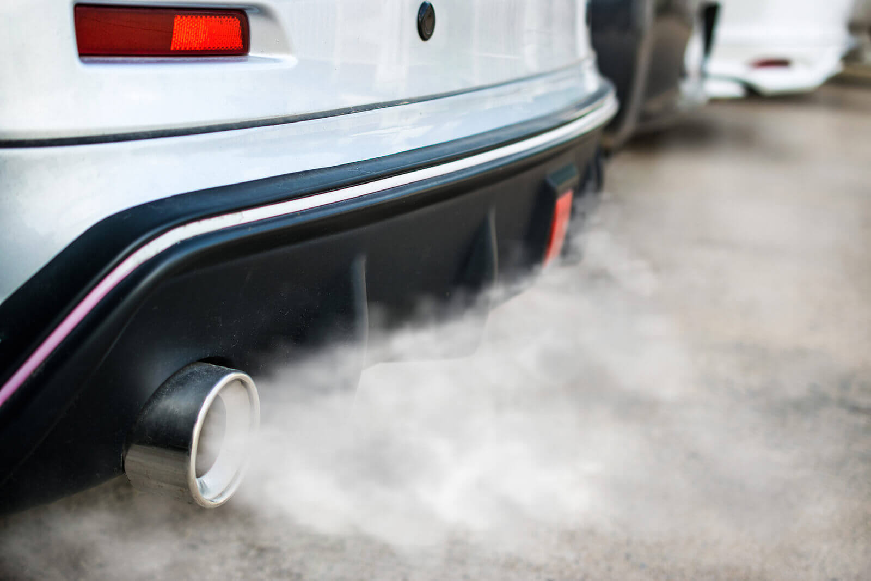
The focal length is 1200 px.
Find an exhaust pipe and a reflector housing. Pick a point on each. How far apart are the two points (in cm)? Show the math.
Exhaust pipe: at (195, 435), depth ≈ 85.4 cm
Reflector housing: at (559, 226), depth ≈ 129.0 cm
Gap in the image plane ≈ 34.9 cm
Depth gap = 129.0 - 85.4 = 43.6 cm
Straight-line distance = √(gap in the image plane² + depth gap²) = √(34.9² + 43.6²) = 55.8 cm
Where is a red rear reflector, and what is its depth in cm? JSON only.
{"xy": [160, 32], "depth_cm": 85.4}
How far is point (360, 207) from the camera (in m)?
0.942
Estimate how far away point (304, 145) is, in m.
0.932
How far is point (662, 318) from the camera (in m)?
1.675
